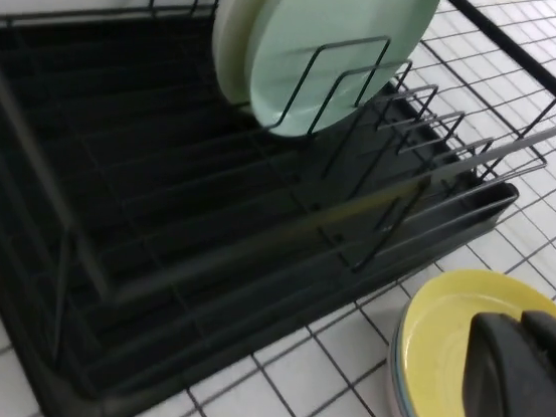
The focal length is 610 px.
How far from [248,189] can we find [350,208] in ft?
0.560

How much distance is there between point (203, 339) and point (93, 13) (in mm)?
302

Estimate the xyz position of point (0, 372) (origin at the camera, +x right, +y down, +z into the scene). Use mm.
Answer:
(-154, 91, 344)

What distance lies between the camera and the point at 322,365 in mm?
418

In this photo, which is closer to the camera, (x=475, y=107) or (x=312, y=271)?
(x=312, y=271)

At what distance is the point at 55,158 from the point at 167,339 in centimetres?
16.2

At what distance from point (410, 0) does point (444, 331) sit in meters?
0.253

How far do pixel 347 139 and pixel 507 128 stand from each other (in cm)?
24.2

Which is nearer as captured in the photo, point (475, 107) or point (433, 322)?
point (433, 322)

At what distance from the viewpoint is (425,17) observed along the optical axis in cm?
48.1

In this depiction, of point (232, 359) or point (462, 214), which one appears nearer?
point (232, 359)

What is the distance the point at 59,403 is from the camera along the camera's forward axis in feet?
1.059

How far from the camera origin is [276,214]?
1.550 feet

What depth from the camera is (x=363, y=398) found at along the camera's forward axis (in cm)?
41.1

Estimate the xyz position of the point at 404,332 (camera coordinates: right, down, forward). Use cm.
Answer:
(8.3, 8.1, 40.2)

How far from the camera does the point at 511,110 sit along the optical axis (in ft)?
2.387

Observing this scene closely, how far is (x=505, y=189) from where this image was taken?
0.572 metres

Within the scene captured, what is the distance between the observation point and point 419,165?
58.4cm

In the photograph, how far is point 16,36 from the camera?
1.574ft

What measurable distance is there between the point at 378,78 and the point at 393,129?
95 mm

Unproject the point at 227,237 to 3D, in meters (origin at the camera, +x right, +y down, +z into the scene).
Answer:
(-0.036, 0.021, 0.442)
